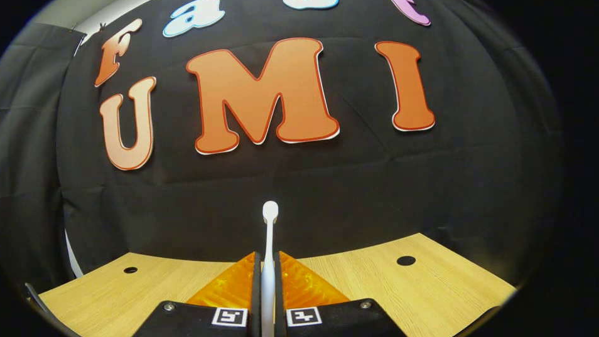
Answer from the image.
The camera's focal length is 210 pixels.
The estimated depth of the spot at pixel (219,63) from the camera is 15.8 in.
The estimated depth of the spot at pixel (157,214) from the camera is 18.4 in.
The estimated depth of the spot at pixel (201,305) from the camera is 2.3 in.
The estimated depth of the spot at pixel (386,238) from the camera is 21.2 in.
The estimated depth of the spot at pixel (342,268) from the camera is 18.3 in.
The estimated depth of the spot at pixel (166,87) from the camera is 15.8 in.
